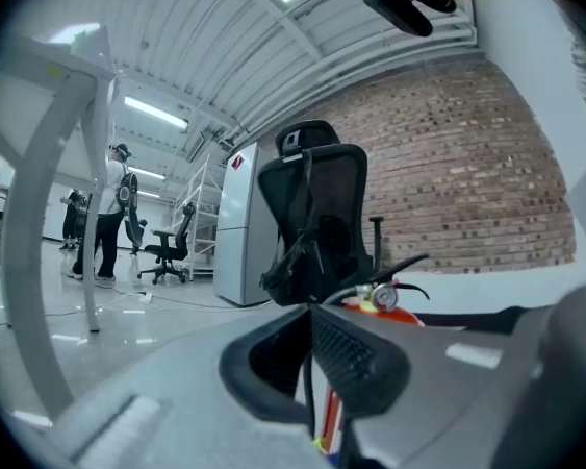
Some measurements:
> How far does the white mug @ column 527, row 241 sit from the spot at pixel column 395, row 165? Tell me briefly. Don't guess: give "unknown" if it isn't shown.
unknown
